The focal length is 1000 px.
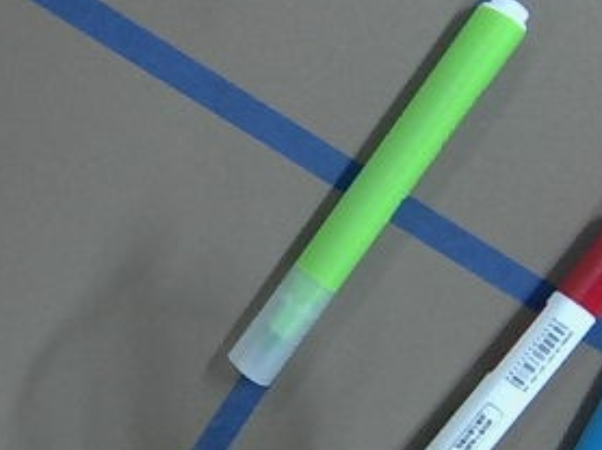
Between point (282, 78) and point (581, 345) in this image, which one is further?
point (581, 345)

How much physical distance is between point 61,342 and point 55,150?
5.8 cm

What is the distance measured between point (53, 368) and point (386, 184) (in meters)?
0.113

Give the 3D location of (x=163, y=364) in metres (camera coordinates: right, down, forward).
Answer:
(-0.042, 0.043, 0.304)

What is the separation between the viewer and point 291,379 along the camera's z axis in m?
0.316

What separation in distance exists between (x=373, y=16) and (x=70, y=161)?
98 mm

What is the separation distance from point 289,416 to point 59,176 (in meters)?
0.105

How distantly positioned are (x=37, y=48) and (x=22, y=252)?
0.193 feet

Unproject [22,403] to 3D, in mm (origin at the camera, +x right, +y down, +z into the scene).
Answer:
(-84, 54, 296)

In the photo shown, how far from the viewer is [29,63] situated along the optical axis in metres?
0.276

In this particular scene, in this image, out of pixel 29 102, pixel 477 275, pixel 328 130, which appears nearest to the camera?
pixel 29 102

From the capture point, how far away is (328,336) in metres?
0.315

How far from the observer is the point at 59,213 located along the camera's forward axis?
287 millimetres

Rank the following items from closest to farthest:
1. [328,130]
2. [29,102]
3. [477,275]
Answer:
[29,102]
[328,130]
[477,275]

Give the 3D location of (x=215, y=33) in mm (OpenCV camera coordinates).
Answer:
(-24, -55, 287)

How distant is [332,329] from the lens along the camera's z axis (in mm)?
315

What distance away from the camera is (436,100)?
0.294 meters

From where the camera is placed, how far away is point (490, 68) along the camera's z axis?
0.971 ft

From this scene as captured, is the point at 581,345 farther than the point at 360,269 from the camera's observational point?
Yes

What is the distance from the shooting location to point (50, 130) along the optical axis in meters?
0.281

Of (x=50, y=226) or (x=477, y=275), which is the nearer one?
(x=50, y=226)

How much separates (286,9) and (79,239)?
0.090 m

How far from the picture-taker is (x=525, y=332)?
0.322 meters
